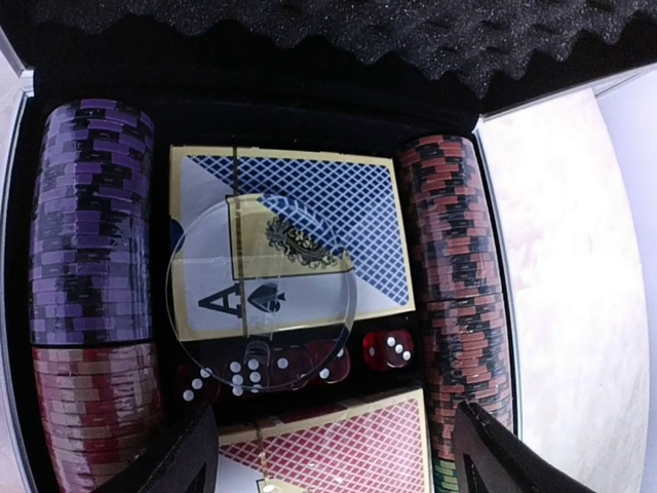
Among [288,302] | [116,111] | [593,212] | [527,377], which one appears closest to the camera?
[116,111]

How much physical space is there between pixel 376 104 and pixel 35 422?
165 mm

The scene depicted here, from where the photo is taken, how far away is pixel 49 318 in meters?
0.07

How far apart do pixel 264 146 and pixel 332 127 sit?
0.086ft

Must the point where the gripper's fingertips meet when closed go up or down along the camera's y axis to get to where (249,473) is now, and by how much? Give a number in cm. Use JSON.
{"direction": "down", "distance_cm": 2.3}

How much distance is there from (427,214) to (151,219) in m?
0.10

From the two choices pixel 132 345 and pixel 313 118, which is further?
pixel 313 118

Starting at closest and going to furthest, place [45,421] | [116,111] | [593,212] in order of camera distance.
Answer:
[45,421] < [116,111] < [593,212]

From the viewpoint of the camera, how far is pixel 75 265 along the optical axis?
0.252 feet

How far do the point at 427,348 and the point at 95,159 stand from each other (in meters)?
0.14

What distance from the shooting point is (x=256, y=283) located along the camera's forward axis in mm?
113

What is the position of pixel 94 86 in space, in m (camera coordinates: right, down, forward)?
(-0.073, -0.050, 0.089)

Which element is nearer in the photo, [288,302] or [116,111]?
[116,111]

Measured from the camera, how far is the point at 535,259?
22.8 centimetres

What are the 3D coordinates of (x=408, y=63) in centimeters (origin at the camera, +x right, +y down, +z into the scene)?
(3.3, -7.7, 13.7)

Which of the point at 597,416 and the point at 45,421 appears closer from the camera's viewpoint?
the point at 45,421

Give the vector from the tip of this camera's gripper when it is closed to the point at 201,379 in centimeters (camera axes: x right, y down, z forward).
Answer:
(-4.2, -0.9, 1.1)

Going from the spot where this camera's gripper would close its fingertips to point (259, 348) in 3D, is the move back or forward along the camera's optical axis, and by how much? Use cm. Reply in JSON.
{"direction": "forward", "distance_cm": 1.9}

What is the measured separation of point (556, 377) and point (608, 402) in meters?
0.12

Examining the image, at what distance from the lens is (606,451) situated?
0.808 ft

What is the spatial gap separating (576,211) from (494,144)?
0.12 meters

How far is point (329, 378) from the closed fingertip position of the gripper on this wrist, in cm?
3.0

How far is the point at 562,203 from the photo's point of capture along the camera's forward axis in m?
0.26

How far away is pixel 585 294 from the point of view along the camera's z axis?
25.7cm

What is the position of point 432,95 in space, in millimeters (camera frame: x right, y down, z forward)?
(46, -67, 147)

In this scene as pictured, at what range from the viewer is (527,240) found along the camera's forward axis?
22.7 cm

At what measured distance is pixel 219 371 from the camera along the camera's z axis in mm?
107
